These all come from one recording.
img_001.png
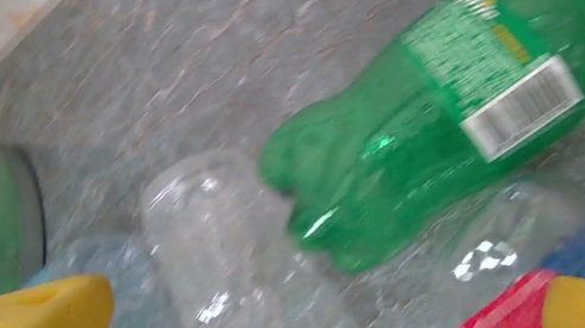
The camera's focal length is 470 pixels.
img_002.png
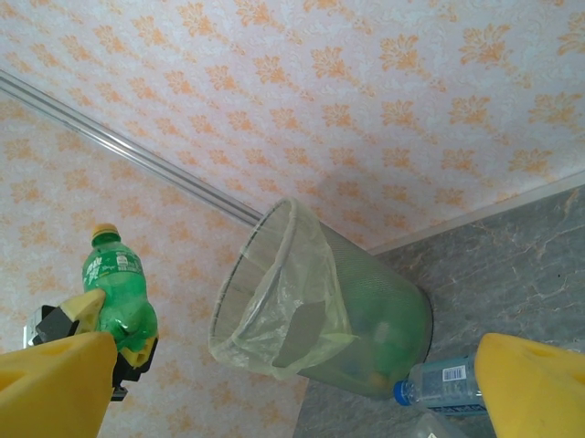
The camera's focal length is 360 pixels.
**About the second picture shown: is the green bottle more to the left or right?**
Left.

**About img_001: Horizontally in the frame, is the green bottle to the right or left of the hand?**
Right.

